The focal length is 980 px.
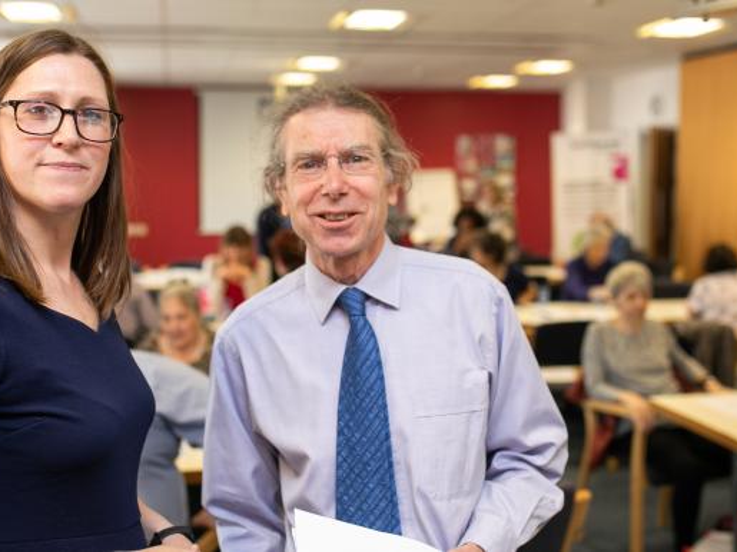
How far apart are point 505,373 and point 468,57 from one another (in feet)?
31.1

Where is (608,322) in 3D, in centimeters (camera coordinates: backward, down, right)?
(-497, 24, 123)

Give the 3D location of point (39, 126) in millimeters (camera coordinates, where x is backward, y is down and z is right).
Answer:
(-1304, -199, -438)

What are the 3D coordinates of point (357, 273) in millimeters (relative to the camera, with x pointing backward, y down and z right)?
(-1681, -4, -20)

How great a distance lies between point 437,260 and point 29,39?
770 millimetres

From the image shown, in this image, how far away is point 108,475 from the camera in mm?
1319

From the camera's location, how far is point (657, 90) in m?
12.6

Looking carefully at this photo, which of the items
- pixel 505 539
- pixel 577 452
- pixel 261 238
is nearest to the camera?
pixel 505 539

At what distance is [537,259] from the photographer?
11.5m

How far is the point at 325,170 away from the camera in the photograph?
161 centimetres

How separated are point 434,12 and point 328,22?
97 cm

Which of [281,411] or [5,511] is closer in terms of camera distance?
[5,511]

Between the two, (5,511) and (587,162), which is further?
(587,162)

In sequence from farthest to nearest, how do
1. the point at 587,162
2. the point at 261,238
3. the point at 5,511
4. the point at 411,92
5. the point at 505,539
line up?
the point at 411,92 > the point at 587,162 > the point at 261,238 > the point at 505,539 > the point at 5,511

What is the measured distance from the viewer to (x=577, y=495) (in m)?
2.79

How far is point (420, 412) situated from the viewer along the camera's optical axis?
1.61 metres

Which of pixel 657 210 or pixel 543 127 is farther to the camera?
pixel 543 127

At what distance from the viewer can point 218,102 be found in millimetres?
13854

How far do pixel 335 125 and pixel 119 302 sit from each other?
0.46 meters

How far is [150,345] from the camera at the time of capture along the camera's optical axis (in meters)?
4.36

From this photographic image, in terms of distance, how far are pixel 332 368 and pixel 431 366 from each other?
0.54 ft

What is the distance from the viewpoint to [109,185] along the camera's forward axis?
1552mm

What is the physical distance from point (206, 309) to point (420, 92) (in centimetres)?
828
